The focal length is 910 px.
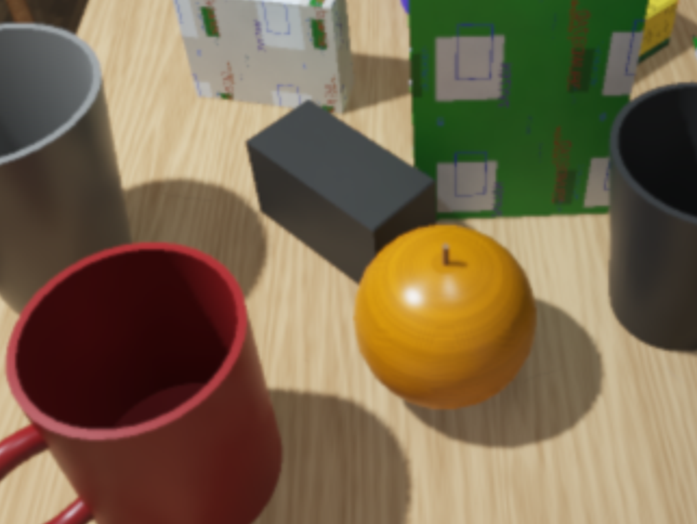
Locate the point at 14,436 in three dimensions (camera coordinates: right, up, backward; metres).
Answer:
(-0.103, -0.053, -0.306)

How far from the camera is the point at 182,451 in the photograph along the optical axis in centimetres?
30.6

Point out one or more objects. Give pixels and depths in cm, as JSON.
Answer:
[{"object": "mug", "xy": [130, 371], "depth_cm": 38.4}]

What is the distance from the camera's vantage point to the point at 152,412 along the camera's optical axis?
398mm

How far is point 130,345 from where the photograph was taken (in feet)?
1.23

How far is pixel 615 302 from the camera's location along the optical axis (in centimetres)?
40.2

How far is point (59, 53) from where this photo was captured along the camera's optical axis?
0.40 metres

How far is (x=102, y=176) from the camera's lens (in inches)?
15.28

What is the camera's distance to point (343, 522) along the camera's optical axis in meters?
0.36

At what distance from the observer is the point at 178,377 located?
0.40m
